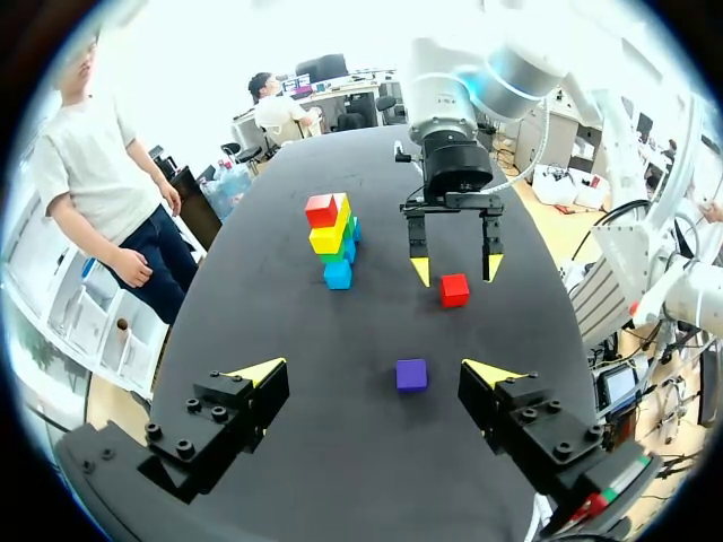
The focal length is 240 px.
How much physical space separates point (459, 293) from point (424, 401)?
13.4cm

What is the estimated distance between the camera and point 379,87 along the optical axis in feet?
6.178

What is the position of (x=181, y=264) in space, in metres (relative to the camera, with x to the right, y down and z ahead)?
(-0.768, -0.046, 0.727)

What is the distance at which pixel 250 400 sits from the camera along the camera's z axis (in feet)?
0.223

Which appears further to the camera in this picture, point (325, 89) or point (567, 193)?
point (325, 89)

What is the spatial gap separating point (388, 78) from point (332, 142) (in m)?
2.095

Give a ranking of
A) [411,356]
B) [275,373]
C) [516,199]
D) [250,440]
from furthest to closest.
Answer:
[516,199], [411,356], [275,373], [250,440]

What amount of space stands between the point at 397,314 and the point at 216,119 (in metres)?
2.941

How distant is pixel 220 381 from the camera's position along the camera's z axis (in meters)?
0.067

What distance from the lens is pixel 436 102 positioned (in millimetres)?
225

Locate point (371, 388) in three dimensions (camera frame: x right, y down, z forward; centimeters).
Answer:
(-0.2, 12.8, 25.0)

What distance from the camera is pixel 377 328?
29.6cm

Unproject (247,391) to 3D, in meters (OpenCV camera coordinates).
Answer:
(-0.044, 0.041, 0.069)

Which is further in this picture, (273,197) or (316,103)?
(316,103)

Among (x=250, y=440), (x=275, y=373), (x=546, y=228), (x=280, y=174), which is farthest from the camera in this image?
(x=546, y=228)

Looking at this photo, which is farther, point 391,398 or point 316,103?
point 316,103

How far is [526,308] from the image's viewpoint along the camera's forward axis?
10.88 inches

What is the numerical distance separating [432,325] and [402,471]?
0.180 metres

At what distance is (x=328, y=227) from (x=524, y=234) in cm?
33.3

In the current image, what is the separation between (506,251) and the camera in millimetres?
339

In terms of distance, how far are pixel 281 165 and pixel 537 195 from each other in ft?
6.292

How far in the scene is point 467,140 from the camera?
0.224 meters

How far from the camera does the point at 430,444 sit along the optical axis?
7.92 inches
